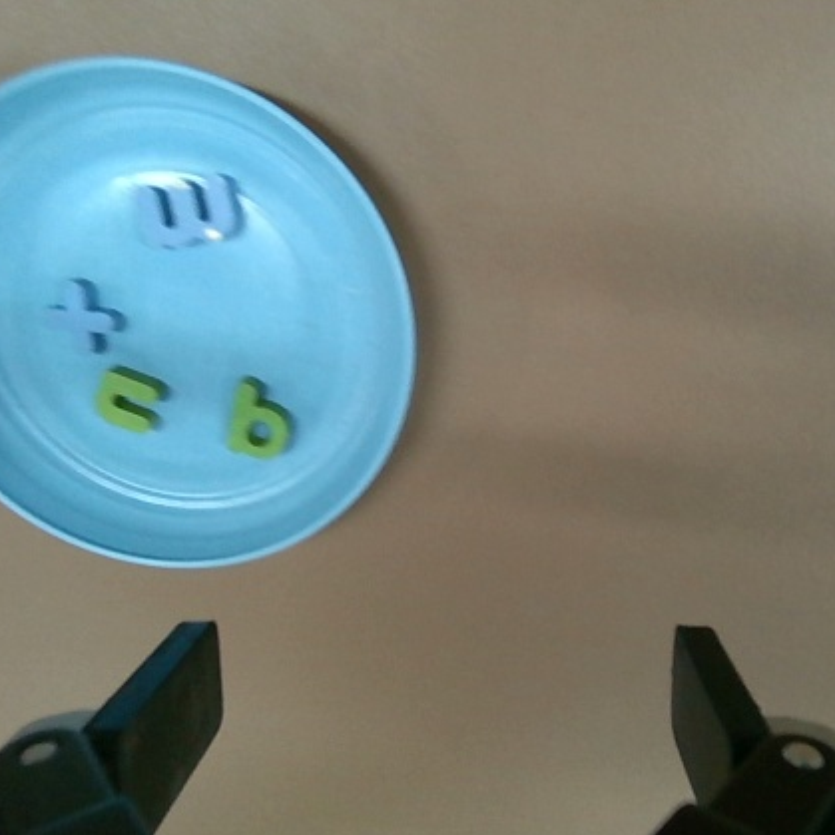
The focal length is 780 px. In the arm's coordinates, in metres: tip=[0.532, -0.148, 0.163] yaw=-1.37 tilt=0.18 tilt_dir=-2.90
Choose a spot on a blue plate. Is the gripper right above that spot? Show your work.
Blue plate: at (150, 289)
Spot straight below the gripper: (466, 415)
Gap right in the image ≈ -0.125 m
Gap up in the image ≈ 0.057 m
Image right, in the arm's axes = (cos(yaw), sin(yaw)) = (cos(-1.37), sin(-1.37)) = (0.199, -0.980)
Image up, in the arm's axes = (-sin(yaw), cos(yaw)) = (0.980, 0.199)
Move = gap right × image right + gap up × image up = -0.125 × (0.199, -0.980) + 0.057 × (0.980, 0.199) = (0.031, 0.134) m
Goal = tip + move = (0.532, -0.148) + (0.031, 0.134) = (0.563, -0.014) m
Distance to move = √(0.031² + 0.134²) = 0.138 m
Lined up (within 0.02 m)? 0.138 ≥ 0.02, so no
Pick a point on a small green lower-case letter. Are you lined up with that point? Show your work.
Small green lower-case letter: at (260, 423)
Spot straight below the gripper: (466, 415)
Gap right in the image ≈ -0.087 m
Gap up in the image ≈ 0.000 m
Image right, in the arm's axes = (cos(yaw), sin(yaw)) = (cos(-1.37), sin(-1.37)) = (0.199, -0.980)
Image up, in the arm's axes = (-sin(yaw), cos(yaw)) = (0.980, 0.199)
Move = gap right × image right + gap up × image up = -0.087 × (0.199, -0.980) + 0.000 × (0.980, 0.199) = (-0.017, 0.085) m
Goal = tip + move = (0.532, -0.148) + (-0.017, 0.085) = (0.515, -0.063) m
Distance to move = √((-0.017)² + 0.085²) = 0.087 m
Lined up (within 0.02 m)? 0.087 ≥ 0.02, so no
